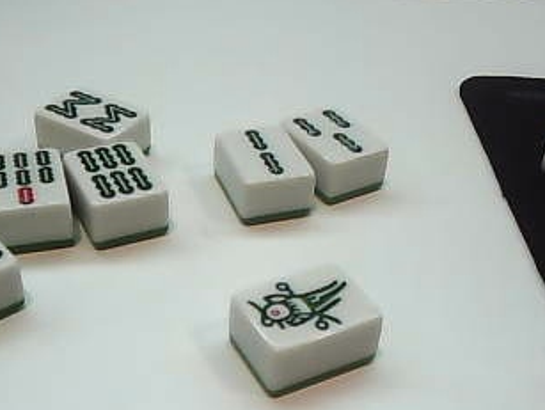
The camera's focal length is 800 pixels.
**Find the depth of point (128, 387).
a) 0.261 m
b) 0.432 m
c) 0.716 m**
a

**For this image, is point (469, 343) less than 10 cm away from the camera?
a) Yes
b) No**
b

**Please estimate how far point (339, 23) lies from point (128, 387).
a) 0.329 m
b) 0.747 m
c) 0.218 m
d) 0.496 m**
a

